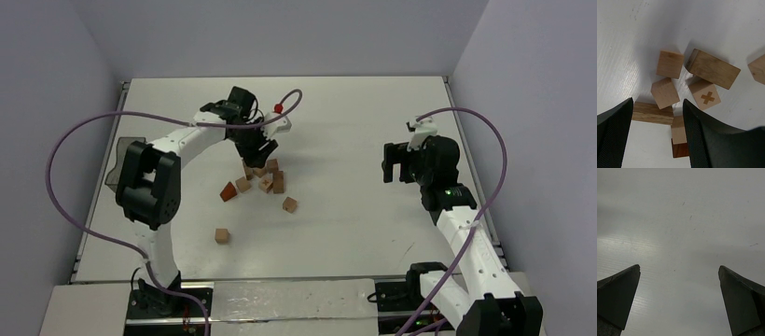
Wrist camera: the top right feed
Input: Tell me which way, left or right, the TCP should go for the long block seen at 712,68.
Output: right
Input: Along the gripper's forward direction, how far do the fingertips have left to the long block seen at 712,68? Use centimetres. Leave out the unit.
Output: 4.1
Input: How far ahead of the fingertips is the flat plank seen at 653,112, measured along the gripper's pointing direction? Use centimetres. Leave out the unit.
Output: 1.0
Input: Before grasping the reddish-brown block seen at 680,150, does the gripper need to go left?
Output: No.
Input: How far sideways must you move the gripper to be aligned with the cross-marked cube seen at 705,93? Use centimetres. Leave out the unit. Use signs: + is right.
Output: 6.1
Input: find the forward offset of the cross-marked cube seen at 705,93 from the fingertips along the gripper's pointing direction
Use centimetres. Leave out the unit.
Output: 2.4
